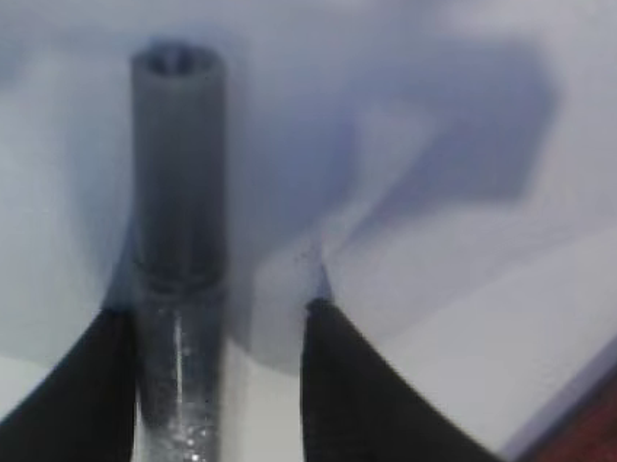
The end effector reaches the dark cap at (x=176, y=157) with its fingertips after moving 6 mm to the left, 38 mm up and 7 mm back.
